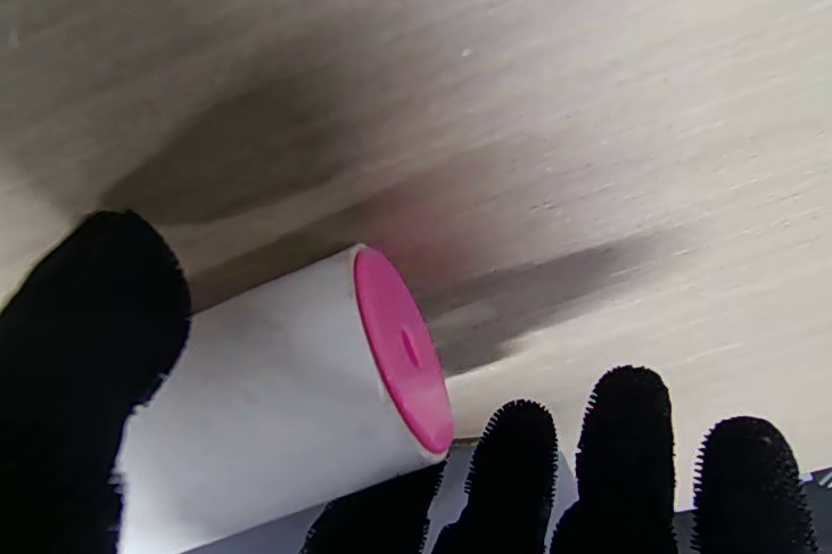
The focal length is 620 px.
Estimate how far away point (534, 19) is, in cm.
9.0
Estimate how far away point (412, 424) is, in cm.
10.4
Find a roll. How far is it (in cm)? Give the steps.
Pixel: (295, 412)
Edges: (221, 305), (294, 512)
Span in the image = √((294 − 221)² + (512 − 305)²) = 219 px
Physical span ≈ 3.9 cm
Depth = focal length × physical span / span in the image = 620 × 3.9 / 219 = 11.0 cm
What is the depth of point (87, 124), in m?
0.089
